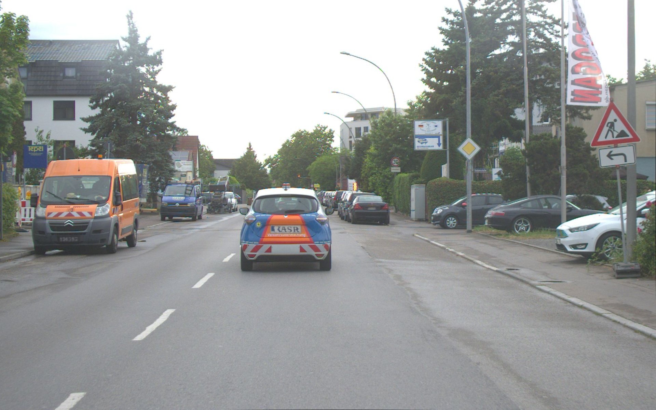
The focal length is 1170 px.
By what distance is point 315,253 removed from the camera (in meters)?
21.0

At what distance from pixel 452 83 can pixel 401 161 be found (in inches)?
515

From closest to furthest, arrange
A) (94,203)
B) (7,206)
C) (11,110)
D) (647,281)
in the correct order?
(647,281) < (94,203) < (11,110) < (7,206)

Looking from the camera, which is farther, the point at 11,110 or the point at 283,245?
the point at 11,110

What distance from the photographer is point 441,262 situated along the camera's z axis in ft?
80.4

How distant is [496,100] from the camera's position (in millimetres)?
52327

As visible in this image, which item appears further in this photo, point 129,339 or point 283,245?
point 283,245

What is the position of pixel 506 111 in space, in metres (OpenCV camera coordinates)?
(8.24, -4.05, 53.53)

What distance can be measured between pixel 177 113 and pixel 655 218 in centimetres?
5396

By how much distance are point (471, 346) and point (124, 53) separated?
65462 millimetres

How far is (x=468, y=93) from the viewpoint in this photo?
59.8 m

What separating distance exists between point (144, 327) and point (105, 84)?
61634 millimetres

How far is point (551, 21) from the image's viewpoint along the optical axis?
5378cm

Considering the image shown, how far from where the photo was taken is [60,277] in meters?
21.1

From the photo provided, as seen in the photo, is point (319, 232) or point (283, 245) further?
point (319, 232)

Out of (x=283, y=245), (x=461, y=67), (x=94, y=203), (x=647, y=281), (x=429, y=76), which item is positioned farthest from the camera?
(x=429, y=76)

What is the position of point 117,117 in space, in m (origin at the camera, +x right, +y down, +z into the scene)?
(-12.78, -5.09, 71.88)

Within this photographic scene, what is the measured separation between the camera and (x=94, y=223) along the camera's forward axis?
95.9ft

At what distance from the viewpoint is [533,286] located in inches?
735

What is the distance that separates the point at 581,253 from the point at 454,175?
86.5 feet

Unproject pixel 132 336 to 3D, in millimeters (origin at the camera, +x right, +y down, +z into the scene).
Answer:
(-2032, 1416, 12282)

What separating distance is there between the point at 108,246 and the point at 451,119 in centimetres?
2555

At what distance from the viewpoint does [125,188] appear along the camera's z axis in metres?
30.1
